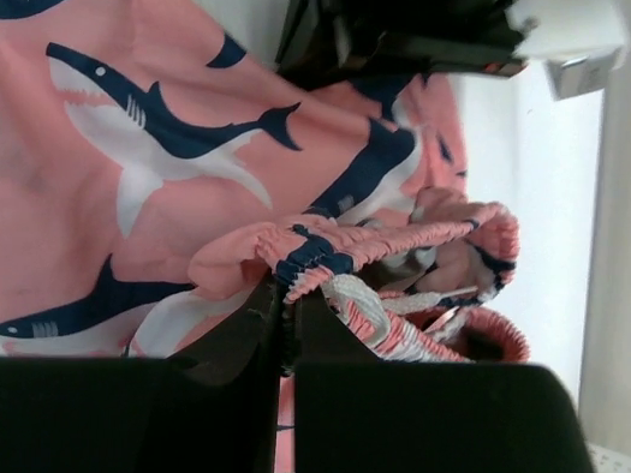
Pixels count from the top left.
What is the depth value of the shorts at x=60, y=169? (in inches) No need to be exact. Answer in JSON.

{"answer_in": 8}

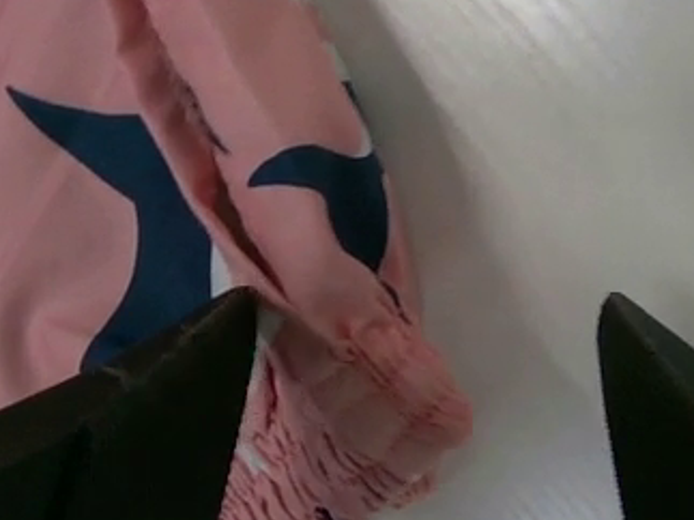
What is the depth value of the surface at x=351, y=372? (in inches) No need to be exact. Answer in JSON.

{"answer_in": 6}

